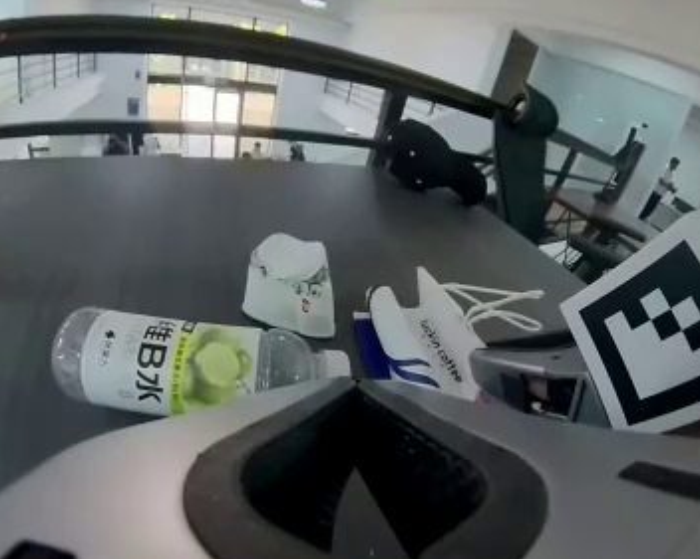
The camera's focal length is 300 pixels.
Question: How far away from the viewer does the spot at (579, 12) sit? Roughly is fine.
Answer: 207 cm

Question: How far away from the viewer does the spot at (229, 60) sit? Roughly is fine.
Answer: 53 cm

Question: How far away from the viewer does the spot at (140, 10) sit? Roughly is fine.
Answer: 382 cm

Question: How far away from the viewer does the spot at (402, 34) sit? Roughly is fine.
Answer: 440 cm

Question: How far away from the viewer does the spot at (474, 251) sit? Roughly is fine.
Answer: 51 cm

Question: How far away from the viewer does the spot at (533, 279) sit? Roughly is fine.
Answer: 49 cm

